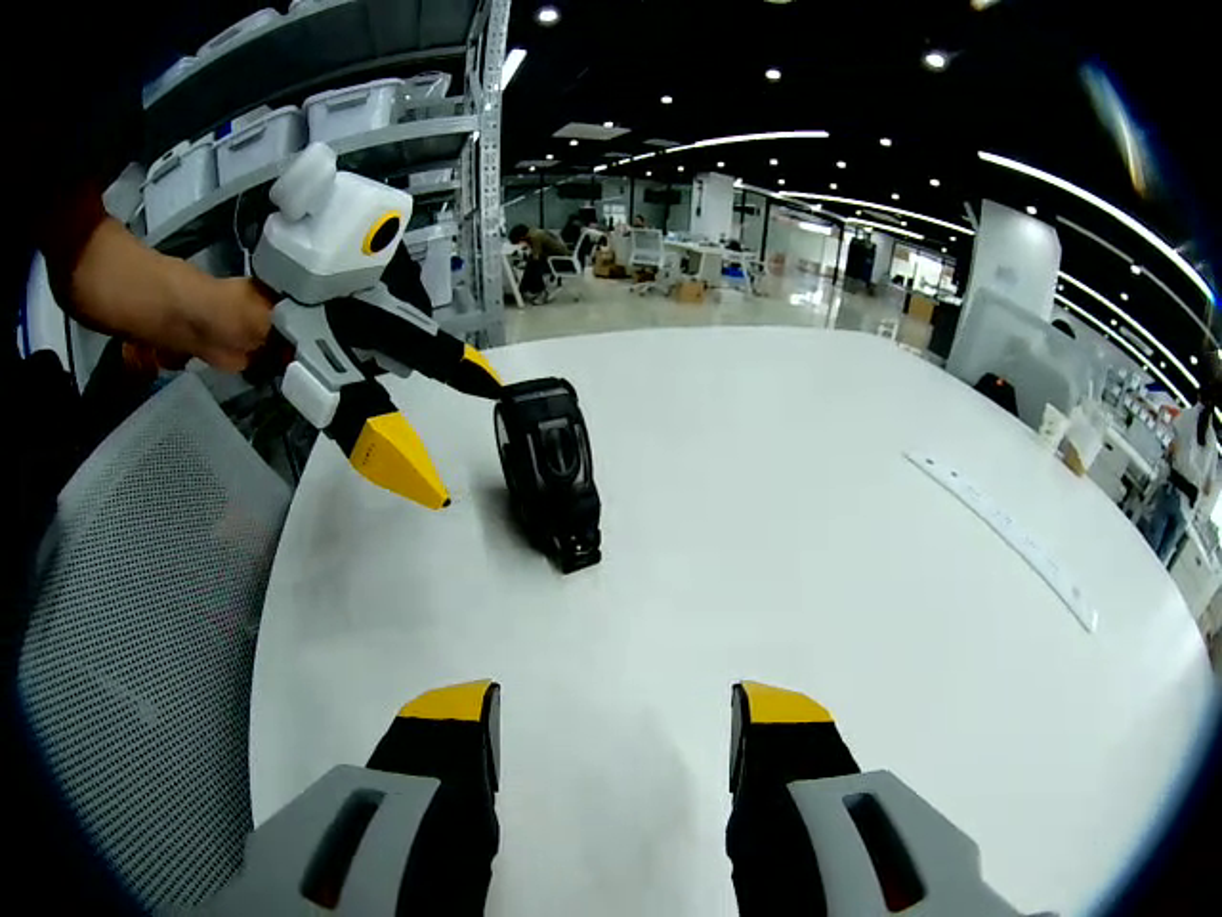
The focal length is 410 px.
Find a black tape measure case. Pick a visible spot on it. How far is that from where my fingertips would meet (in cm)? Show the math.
Where the fingertips would meet: at (628, 672), depth ~ 12.5 cm
Black tape measure case: at (541, 425), depth ~ 21.4 cm
Ahead = object depth - fingertip depth = 21.4 - 12.5 = 8.9 cm
Right of the fingertips ~ -4.4 cm
Down from the fingertips ~ -9.6 cm
Distance = sqrt(ahead**2 + right**2 + down**2) = sqrt(8.9**2 + (-4.4)**2 + (-9.6)**2) = 13.8 cm
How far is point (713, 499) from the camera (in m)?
0.28
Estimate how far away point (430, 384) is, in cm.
45.6
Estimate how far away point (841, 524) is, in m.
0.27
